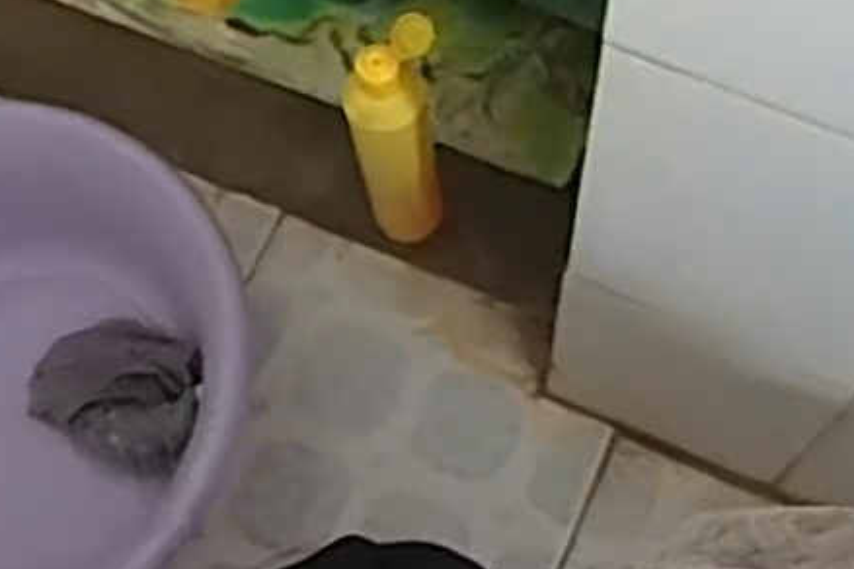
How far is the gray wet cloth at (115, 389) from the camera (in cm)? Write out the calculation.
Endpoints: (26, 399), (201, 399)
Real size ≈ 12.2 cm
Size in the image = 201 − 26 = 175 px
Focal length ≈ 1330 px
Depth = focal length × real size / size in the image = 1330 × 12.2 / 175 = 92.7 cm
